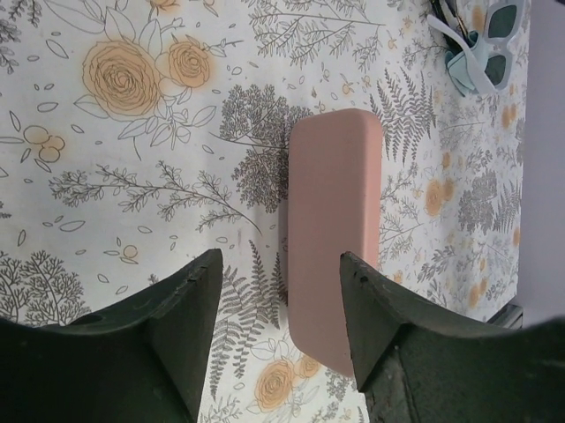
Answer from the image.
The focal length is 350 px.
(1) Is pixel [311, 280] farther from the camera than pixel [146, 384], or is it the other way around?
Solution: pixel [311, 280]
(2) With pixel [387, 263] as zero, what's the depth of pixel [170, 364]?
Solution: -0.281 m
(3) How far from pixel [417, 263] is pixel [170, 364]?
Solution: 0.374 m
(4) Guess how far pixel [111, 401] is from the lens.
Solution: 0.061 m
